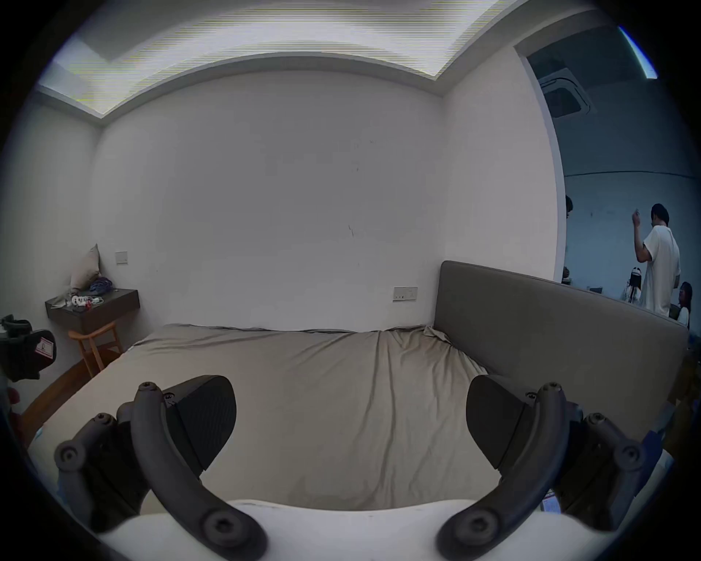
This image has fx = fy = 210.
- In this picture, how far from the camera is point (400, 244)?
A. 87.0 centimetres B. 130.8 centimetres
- B
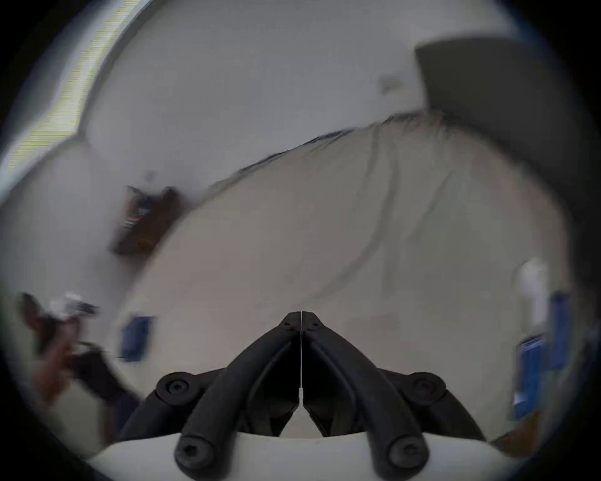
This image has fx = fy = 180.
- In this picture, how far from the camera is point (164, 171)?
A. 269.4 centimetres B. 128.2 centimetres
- B
